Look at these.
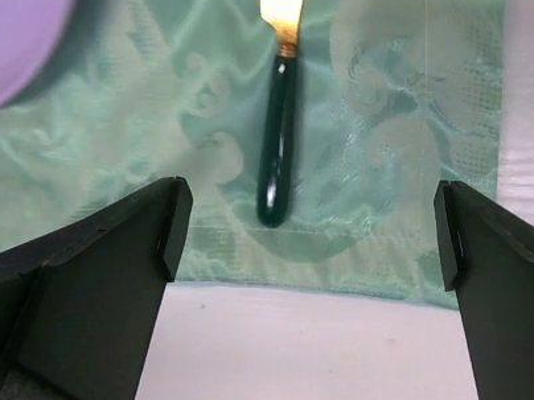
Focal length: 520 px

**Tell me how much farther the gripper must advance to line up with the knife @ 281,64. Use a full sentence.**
Counting only the direction the gripper points, the knife @ 281,64 is ahead of the jaw tips by 7.5 centimeters.

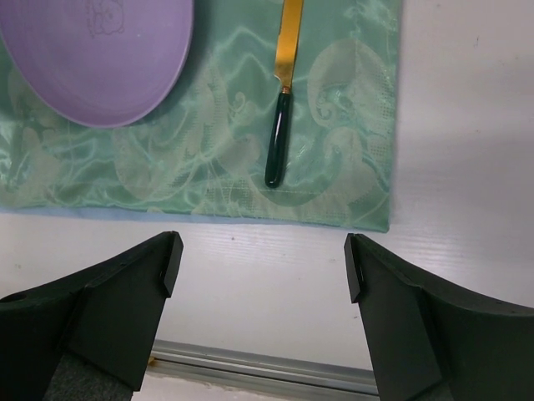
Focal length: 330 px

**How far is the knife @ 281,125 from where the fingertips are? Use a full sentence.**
The distance from the fingertips to the knife @ 281,125 is 14.7 centimeters.

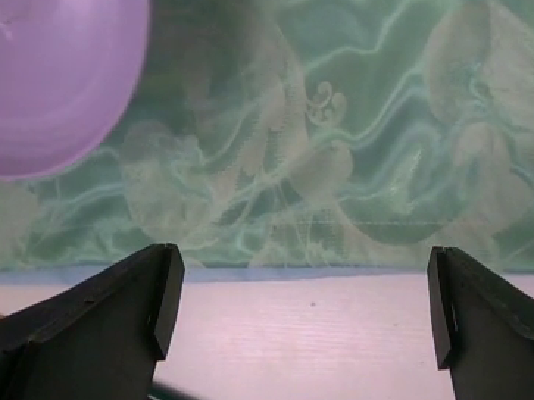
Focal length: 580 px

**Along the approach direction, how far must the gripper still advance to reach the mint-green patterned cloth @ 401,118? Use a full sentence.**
In the pointing direction, the distance still to close between the jaws and the mint-green patterned cloth @ 401,118 is 15.9 centimeters.

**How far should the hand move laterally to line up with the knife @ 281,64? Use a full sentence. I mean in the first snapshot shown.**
Measured sideways from the fingers, the position of the knife @ 281,64 is 1.4 centimeters left.

